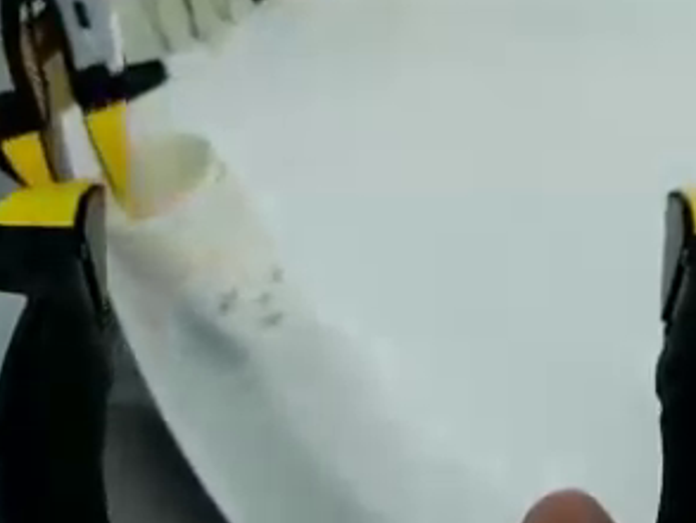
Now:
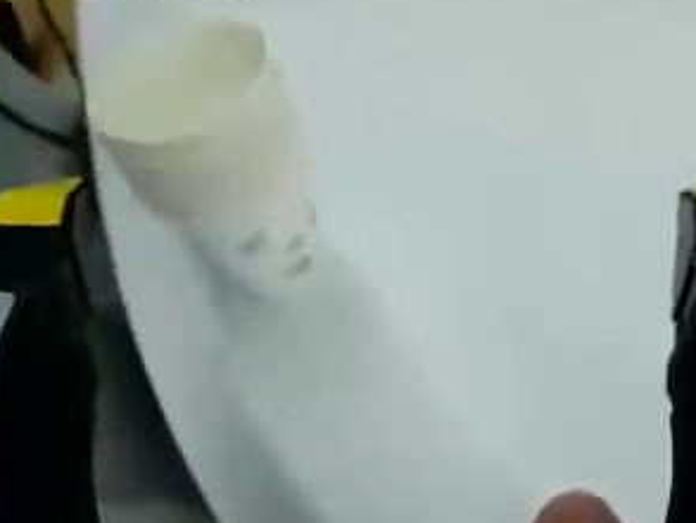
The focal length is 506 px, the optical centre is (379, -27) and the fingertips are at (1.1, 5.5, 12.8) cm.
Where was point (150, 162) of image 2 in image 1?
[145, 245]
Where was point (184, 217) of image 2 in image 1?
[175, 285]
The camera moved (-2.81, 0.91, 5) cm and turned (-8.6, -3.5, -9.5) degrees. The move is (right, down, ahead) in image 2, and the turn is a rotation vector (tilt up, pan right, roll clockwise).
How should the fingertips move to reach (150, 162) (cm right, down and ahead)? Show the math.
In image 1: (145, 245)
Lens distortion: too large to triangulate
Depth ≈ 14.3 cm
Right of the camera ≈ -7.4 cm
Down from the camera ≈ 6.1 cm
Offset = (right, down, depth) - fingertips = (-7.4, 6.1, 14.3) - (1.1, 5.5, 12.8) = (-8.5, 0.6, 1.5) cm
If I closed now, would that point be between the fingertips? no
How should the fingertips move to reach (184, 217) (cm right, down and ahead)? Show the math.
In image 1: (175, 285)
Lens distortion: too large to triangulate
Depth ≈ 15.4 cm
Right of the camera ≈ -6.9 cm
Down from the camera ≈ 8.6 cm
Offset = (right, down, depth) - fingertips = (-6.9, 8.6, 15.4) - (1.1, 5.5, 12.8) = (-8.0, 3.1, 2.6) cm
If I closed now, would that point be between the fingertips? no
